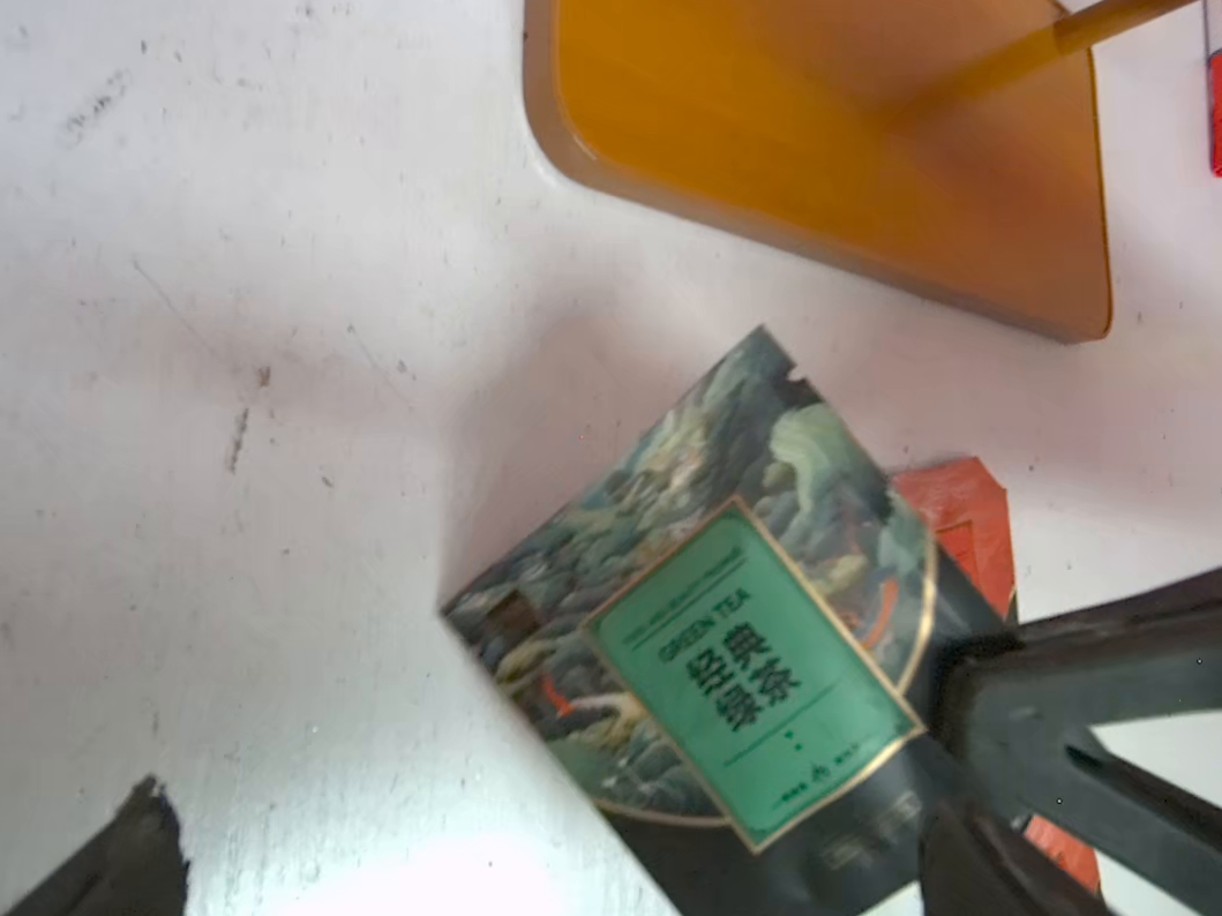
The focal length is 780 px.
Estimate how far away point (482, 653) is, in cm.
15.0
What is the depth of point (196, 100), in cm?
13.2
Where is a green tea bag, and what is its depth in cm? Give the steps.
Location: (734, 674)
Edges: (592, 800), (928, 529)
Span in pixels = √((928 - 592)² + (800 - 529)²) = 432 px
True span ≈ 7.9 cm
Depth = focal length · true span / span in pixels = 780 · 7.9 / 432 = 14.3 cm
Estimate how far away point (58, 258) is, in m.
0.12
